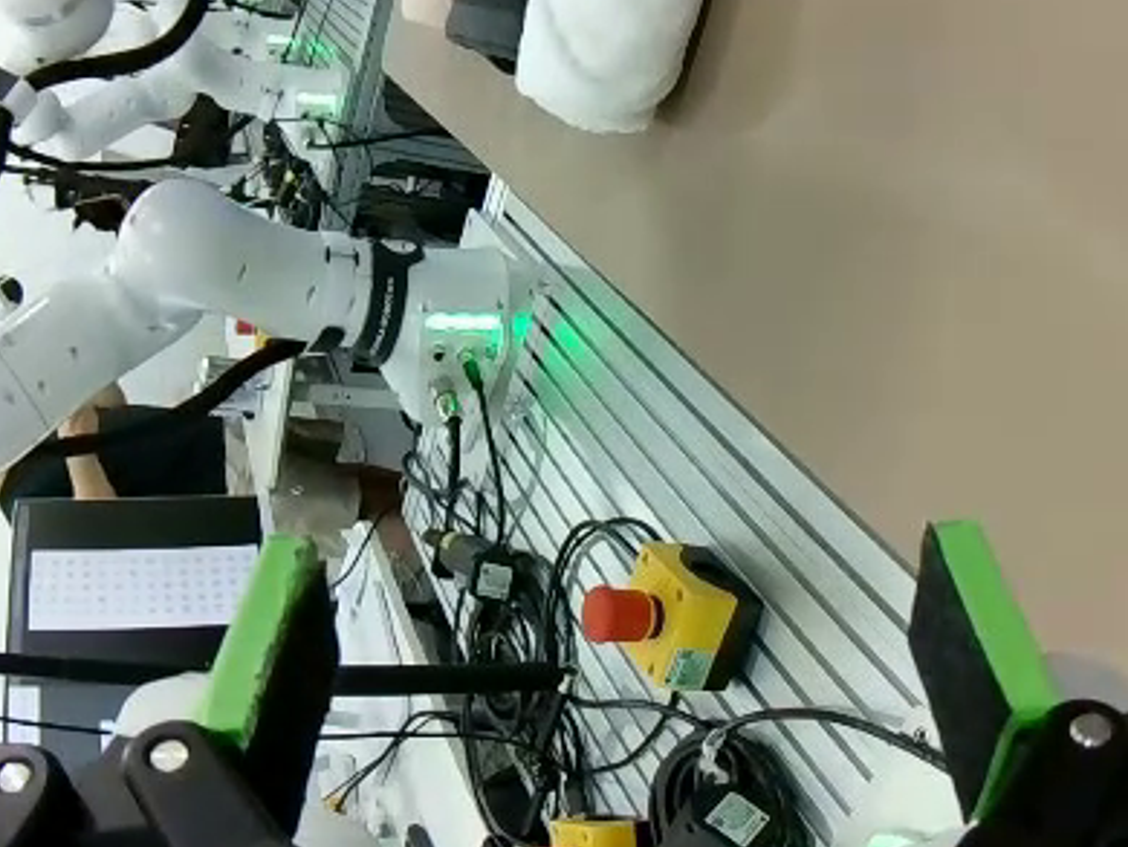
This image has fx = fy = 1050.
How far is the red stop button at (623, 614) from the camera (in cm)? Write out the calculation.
True span ≈ 5.2 cm
Edge pixels: (582, 614), (663, 614)
Apparent span = 663 − 582 = 81 px
Depth = focal length × true span ÷ apparent span = 1050 × 5.2 ÷ 81 = 67.4 cm
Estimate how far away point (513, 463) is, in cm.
104.0
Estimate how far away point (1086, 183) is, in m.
0.32
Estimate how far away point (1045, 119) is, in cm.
33.5
